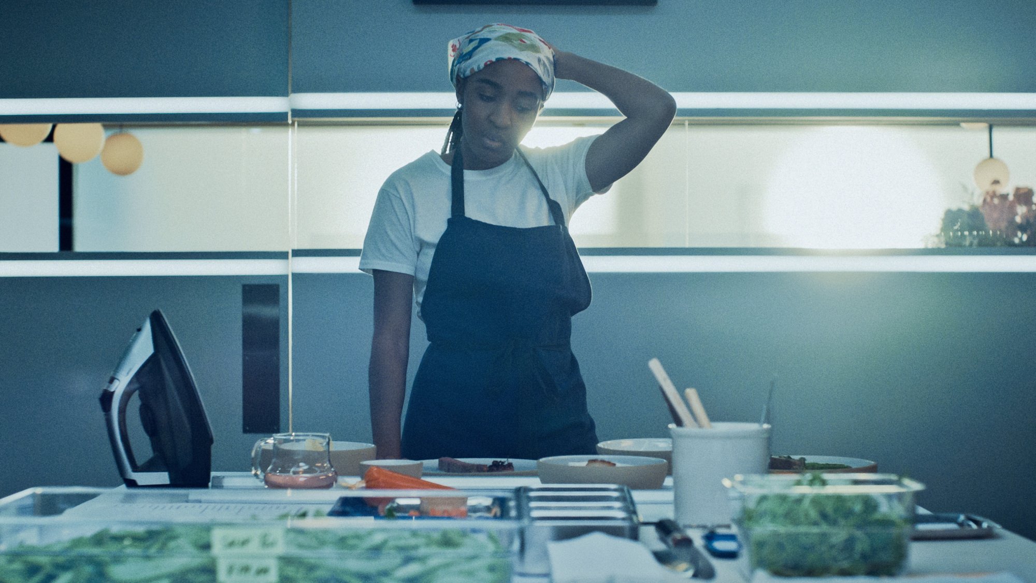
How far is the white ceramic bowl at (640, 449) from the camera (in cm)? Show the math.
Opposite edges: (596, 450), (672, 452)
Real size ≈ 11.2 cm
Apparent size = √((672 - 596)² + (452 - 450)²) = 76 px
Focal length ≈ 860 px
Distance from the camera = focal length × real size / apparent size = 860 × 11.2 / 76 = 126.7 cm
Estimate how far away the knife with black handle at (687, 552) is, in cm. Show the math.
Opposite edges: (659, 519), (707, 579)
Real size ≈ 7.0 cm
Apparent size = √((707 - 659)² + (579 - 519)²) = 77 px
Distance from the camera = focal length × real size / apparent size = 860 × 7.0 / 77 = 78.2 cm
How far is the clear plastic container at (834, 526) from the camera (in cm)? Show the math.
Opposite edges: (723, 483), (922, 484)
Real size ≈ 15.2 cm
Apparent size = √((922 - 723)² + (484 - 483)²) = 199 px
Distance from the camera = focal length × real size / apparent size = 860 × 15.2 / 199 = 65.7 cm
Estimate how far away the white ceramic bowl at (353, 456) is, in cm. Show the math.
Opposite edges: (330, 458), (375, 458)
Real size ≈ 6.6 cm
Apparent size = 375 - 330 = 45 px
Distance from the camera = focal length × real size / apparent size = 860 × 6.6 / 45 = 126.1 cm
